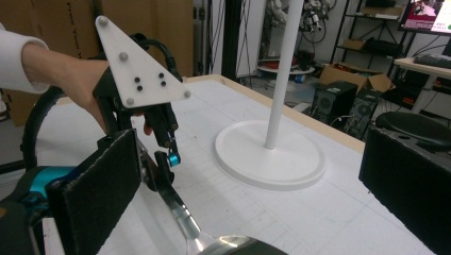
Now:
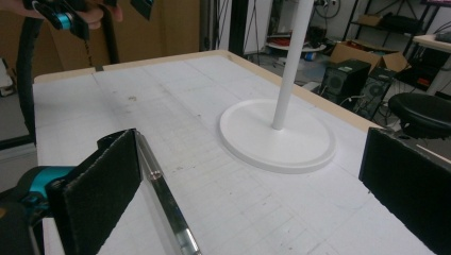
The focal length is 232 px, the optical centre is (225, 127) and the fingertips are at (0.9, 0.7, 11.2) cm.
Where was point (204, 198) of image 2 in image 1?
[202, 215]
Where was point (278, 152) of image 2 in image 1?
[271, 170]
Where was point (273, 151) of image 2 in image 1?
[267, 169]
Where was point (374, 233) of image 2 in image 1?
[365, 244]
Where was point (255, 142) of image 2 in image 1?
[249, 161]
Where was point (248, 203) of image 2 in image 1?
[244, 219]
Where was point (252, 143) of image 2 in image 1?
[246, 163]
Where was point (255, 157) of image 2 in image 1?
[250, 176]
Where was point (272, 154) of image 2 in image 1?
[266, 172]
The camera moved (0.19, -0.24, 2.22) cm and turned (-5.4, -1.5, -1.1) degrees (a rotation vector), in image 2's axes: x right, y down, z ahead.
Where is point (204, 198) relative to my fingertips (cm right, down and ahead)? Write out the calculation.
Match in image 1: (202, 215)
Lens distortion: small
Without the rotation = (202, 215) rotated by (5.4, 1.5, 1.1) degrees = (207, 190)
Parallax in y = 190 − 198 = -8 px, too small to triangulate
Depth ≈ 29.0 cm
Right of the camera = (x − centre x) × depth ÷ focal length = (204 − 225) × 29.0 ÷ 232 = -2.6 cm
Down from the camera = (y − centre y) × depth ÷ focal length = (198 − 127) × 29.0 ÷ 232 = 8.9 cm
Offset = (right, down, depth) − fingertips = (-2.6, 8.9, 29.0) − (0.9, 0.7, 11.2) = (-3.5, 8.2, 17.8) cm
Between the fingers? no
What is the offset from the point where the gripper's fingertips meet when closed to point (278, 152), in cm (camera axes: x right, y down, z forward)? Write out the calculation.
Match in image 1: (271, 170)
Lens distortion: small
Without the rotation = (271, 170) rotated by (5.4, 1.5, 1.1) degrees = (276, 149)
Parallax in y = 149 − 152 = -3 px, too small to triangulate
Depth ≈ 35.5 cm
Right of the camera = (x − centre x) × depth ÷ focal length = (278 − 225) × 35.5 ÷ 232 = 8.1 cm
Down from the camera = (y − centre y) × depth ÷ focal length = (152 − 127) × 35.5 ÷ 232 = 3.8 cm
Offset = (right, down, depth) − fingertips = (8.1, 3.8, 35.5) − (0.9, 0.7, 11.2) = (7.2, 3.1, 24.3) cm
Between the fingers? no
